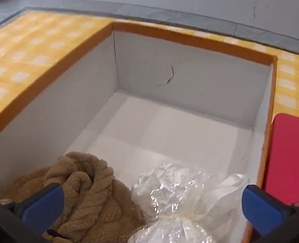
Report the depth value at the open box @ (99, 78).
13.9 inches
Report the depth value at the surface at (195, 5).
63.5 inches
Report the depth value at the surface at (232, 199).
7.6 inches
Report the depth value at the surface at (152, 75).
14.6 inches
Report the depth value at the surface at (221, 53).
12.2 inches
Report the depth value at the surface at (272, 175).
6.6 inches
Nearer to camera: the surface at (218, 11), or the surface at (284, 81)?
The surface at (284, 81)
